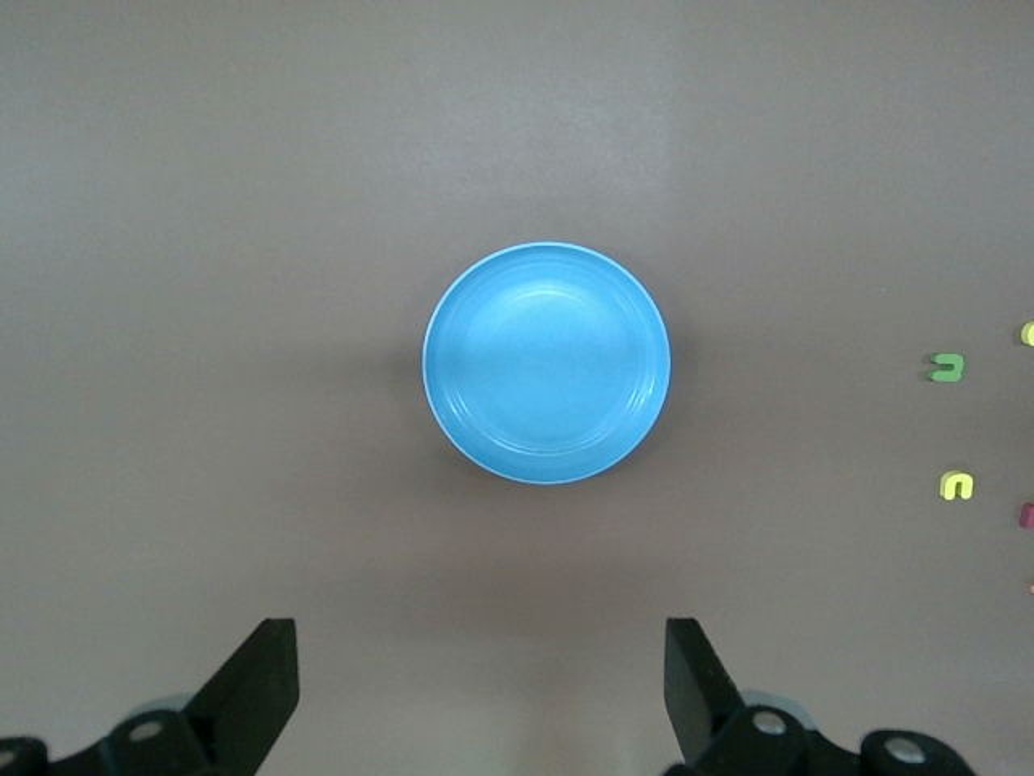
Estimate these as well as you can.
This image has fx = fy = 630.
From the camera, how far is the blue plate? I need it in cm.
51.7 centimetres
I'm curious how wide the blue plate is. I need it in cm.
19.8 centimetres
